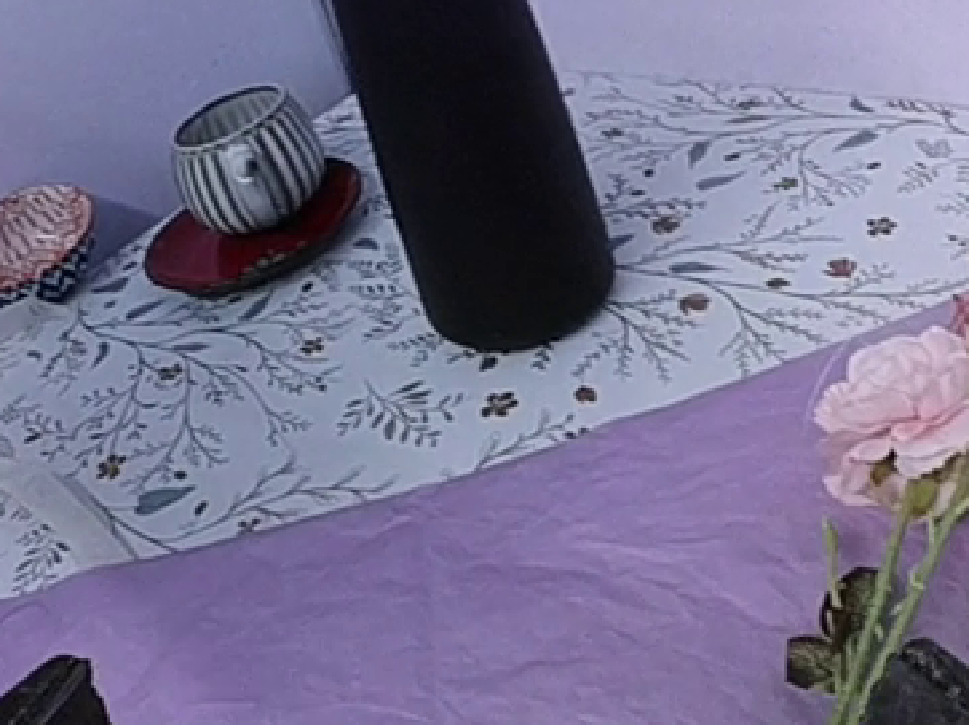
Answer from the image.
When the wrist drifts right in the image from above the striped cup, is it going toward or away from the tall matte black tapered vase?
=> Toward.
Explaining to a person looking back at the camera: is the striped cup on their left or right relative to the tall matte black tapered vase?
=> Right.
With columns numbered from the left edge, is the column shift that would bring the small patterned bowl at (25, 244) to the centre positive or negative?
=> Positive.
